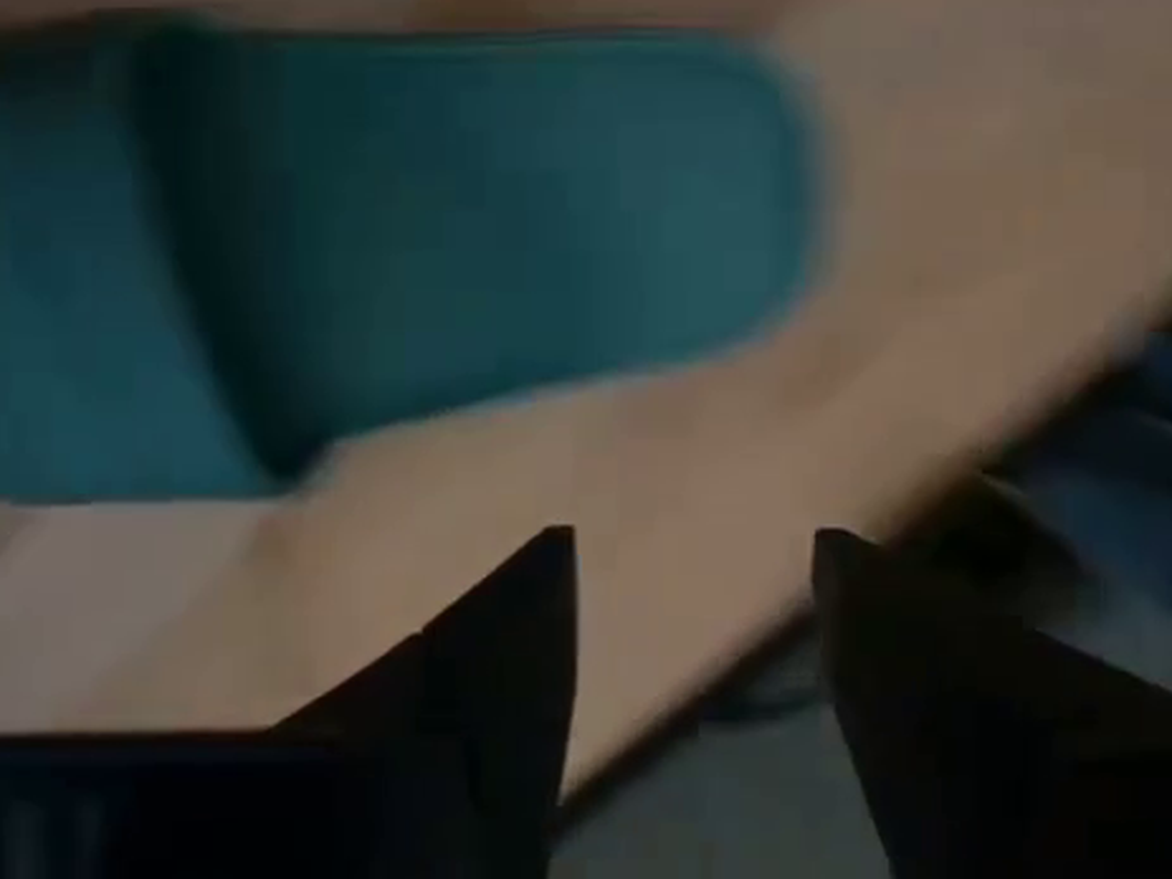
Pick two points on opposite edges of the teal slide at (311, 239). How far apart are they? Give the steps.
Real span ~ 8.8 cm
Endpoints: (311, 36), (311, 462)
Span in the image = 462 - 36 = 426 px
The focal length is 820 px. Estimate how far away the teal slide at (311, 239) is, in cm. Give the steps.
Distance from the camera = focal length * real span / span in the image = 820 * 8.8 / 426 = 16.9 cm
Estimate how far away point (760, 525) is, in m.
0.258
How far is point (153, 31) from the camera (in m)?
0.147
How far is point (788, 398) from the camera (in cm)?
24.1
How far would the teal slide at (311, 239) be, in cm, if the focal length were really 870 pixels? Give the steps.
Distance from the camera = focal length * real span / span in the image = 870 * 8.8 / 426 = 18.0 cm
